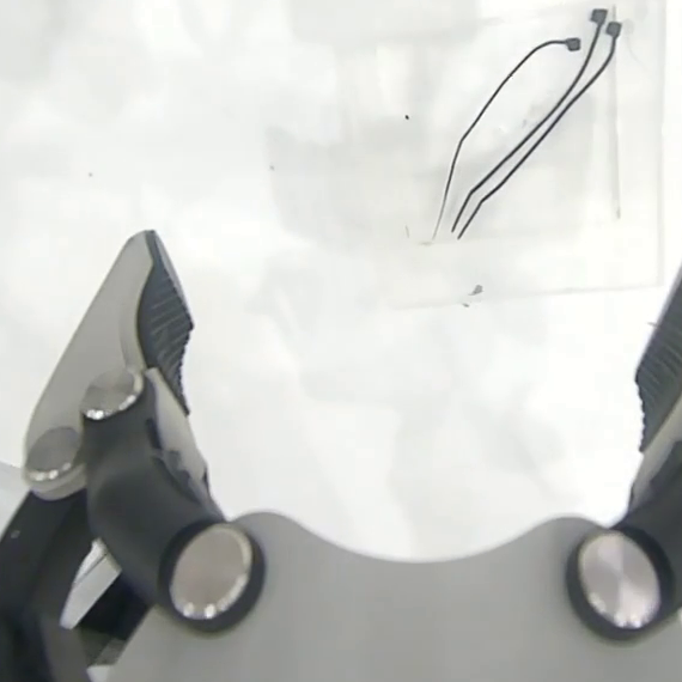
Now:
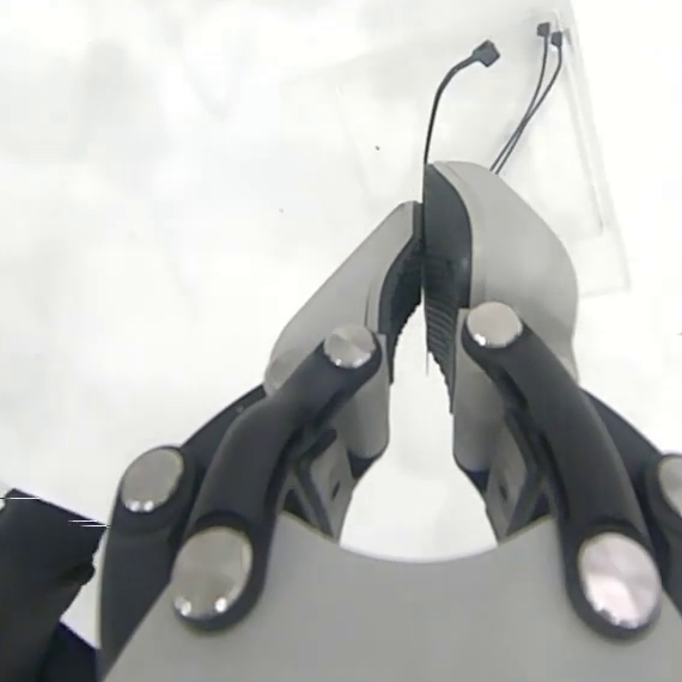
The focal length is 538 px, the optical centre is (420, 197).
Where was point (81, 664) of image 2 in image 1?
out of view
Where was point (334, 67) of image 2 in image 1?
[354, 24]
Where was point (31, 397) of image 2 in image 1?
out of view
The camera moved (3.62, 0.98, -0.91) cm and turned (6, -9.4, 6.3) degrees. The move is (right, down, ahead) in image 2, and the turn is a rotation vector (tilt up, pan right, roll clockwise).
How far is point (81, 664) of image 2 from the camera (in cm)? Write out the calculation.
Match in image 1: out of view, so can't triangulate
Depth: about 71.7 cm
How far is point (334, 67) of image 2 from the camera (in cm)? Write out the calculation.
Match in image 1: (354, 24)
Lens distortion: small
Corrected for the turn = (354, 24) rotated by (-6, 9.4, -6.3) degrees = (428, 89)
Parallax in x = 428 - 334 = 94 px
Pixels from centre = 428 - 420 = 8 px
Depth = (focal length * move right - pixels from centre * move ahead) / parallax = (538 * 3.62 - 8 * (-0.91)) / 94 = (1947.56 - (-7.28)) / 94 = 1954.84 / 94 = 20.8 cm
